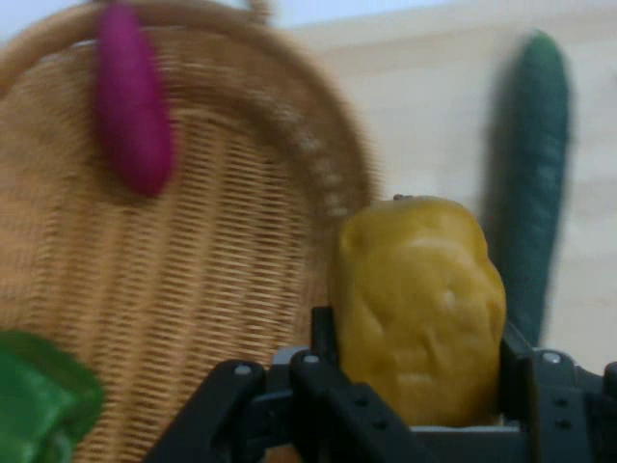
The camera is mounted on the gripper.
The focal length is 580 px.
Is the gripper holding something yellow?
Yes, it is.
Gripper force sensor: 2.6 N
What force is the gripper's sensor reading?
The gripper's force sensor reads 2.6 N.
Not the pixel distance, the real one: how far is the spot at (132, 106) from the surface at (544, 17)? Answer in meters. No need to be exact.
0.28
the pepper at (40, 404) vs the surface at (239, 257), which is further away
surface at (239, 257)
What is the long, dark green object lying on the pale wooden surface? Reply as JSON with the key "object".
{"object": "cucumber"}
Could you work out the distance between the cucumber at (530, 193) and the pepper at (40, 404)? Answer in meters. No need to be exact.
0.30
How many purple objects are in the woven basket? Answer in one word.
One
